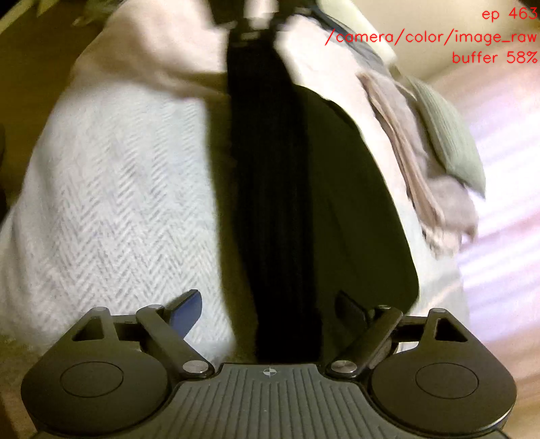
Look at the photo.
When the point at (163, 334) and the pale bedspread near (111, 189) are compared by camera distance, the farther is the pale bedspread near (111, 189).
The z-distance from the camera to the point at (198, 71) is 21 centimetres.
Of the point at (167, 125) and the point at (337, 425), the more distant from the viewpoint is the point at (167, 125).
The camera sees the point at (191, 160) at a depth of 17 centimetres.
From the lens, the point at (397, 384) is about 5 centimetres away.
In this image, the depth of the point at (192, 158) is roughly 17 centimetres.
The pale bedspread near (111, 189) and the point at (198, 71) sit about 16 centimetres from each other.
